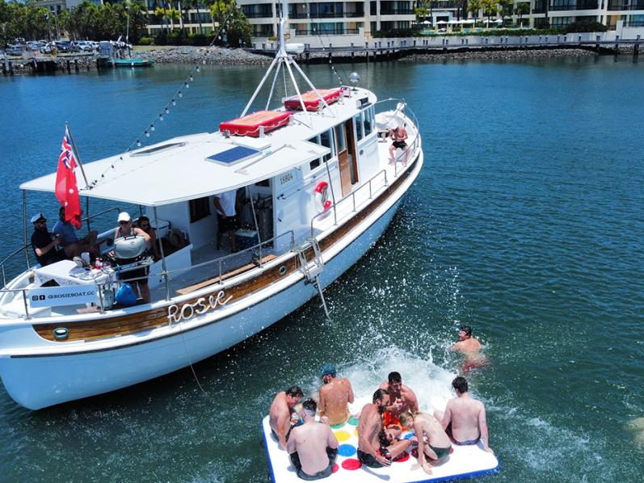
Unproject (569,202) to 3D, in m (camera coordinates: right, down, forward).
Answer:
(8.67, -1.37, 21.01)

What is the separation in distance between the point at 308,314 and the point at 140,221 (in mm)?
4512

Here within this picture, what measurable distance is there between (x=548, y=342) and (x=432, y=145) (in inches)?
764

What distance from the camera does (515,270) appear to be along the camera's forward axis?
16.1 meters

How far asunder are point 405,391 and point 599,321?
20.8 feet

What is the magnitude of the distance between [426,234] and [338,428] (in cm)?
1031

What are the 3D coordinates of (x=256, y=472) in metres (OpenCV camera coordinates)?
(-1.01, 3.58, 9.51)

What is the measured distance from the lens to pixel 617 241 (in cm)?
1760

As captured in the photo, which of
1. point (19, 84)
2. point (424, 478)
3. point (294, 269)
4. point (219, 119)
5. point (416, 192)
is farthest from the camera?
point (19, 84)

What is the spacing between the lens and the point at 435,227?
1949 centimetres

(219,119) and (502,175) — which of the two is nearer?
(502,175)

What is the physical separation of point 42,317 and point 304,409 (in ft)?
15.6

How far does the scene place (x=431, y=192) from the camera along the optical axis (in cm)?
2312

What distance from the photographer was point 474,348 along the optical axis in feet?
40.3

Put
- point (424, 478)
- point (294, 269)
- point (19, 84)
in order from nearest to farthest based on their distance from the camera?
point (424, 478), point (294, 269), point (19, 84)

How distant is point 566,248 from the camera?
17.3 metres

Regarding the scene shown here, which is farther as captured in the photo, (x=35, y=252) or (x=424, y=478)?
(x=35, y=252)

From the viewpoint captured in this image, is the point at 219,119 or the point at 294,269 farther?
the point at 219,119

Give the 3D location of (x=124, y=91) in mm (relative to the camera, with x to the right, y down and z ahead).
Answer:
(-18913, -14409, 58926)

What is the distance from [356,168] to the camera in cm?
1688

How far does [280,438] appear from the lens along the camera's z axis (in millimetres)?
9154

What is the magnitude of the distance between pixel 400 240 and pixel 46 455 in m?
11.3

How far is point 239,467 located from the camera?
9638mm
